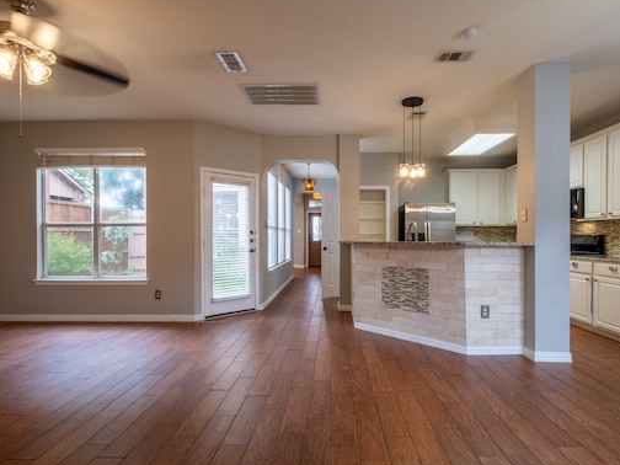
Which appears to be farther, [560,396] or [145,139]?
[145,139]

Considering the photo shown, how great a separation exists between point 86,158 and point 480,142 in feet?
18.1

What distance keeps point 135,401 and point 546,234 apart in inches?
141

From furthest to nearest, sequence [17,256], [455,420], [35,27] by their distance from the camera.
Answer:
[17,256] → [35,27] → [455,420]

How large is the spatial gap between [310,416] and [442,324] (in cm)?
183

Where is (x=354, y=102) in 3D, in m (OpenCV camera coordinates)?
(0.53, -1.49, 3.86)

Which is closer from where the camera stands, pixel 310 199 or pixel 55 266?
pixel 55 266

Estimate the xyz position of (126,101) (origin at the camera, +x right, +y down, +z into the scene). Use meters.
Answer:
(-2.07, -1.49, 4.02)

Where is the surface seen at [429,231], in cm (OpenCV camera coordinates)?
(219, -1, 602)

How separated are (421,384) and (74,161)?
16.8 ft

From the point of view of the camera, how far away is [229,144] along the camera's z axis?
16.3 ft

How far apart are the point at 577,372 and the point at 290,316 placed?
130 inches

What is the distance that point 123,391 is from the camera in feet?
8.66

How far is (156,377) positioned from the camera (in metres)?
2.89

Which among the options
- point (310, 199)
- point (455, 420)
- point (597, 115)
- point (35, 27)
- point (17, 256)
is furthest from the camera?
point (310, 199)

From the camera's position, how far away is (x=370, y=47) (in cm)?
271

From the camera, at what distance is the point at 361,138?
210 inches

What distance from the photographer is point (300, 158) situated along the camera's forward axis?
17.3 feet

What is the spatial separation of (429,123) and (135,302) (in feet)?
15.4

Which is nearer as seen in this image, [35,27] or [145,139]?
[35,27]

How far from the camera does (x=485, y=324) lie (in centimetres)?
319

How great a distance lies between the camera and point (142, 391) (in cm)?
262

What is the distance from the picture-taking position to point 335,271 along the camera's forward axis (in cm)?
640
